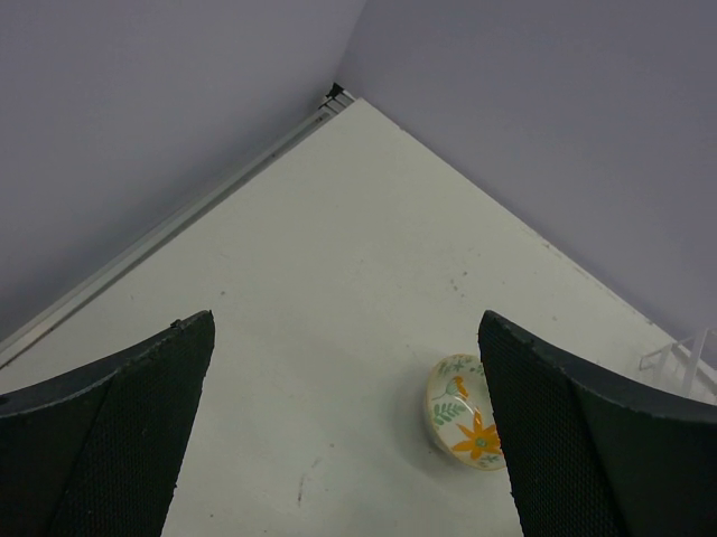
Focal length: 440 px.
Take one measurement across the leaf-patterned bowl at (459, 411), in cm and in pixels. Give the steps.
True span ≈ 11.0 cm
Edges: (446, 358), (471, 465)
Span in the image = √((471 − 446)² + (465 − 358)²) = 110 px
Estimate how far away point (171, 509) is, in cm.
34.4
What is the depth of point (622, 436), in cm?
6.2
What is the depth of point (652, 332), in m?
0.76
